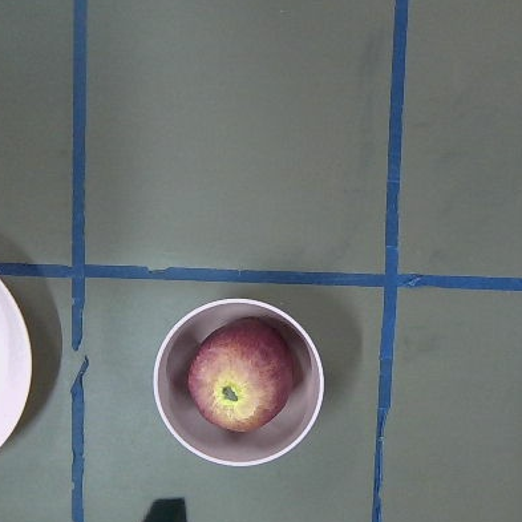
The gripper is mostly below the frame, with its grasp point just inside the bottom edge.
Operator: Is the apple located at the right of the gripper, in this picture?
Robot: no
Operator: left or right of the gripper, the bowl at [221, 445]?
Robot: left
Operator: find the forward offset of the bowl at [221, 445] from the fingertips along the gripper's pointing direction
[inches]
Robot: about 11.1 inches
Operator: How far must the end effector move forward until its tips are level with the apple in inches?
Robot: about 10.1 inches
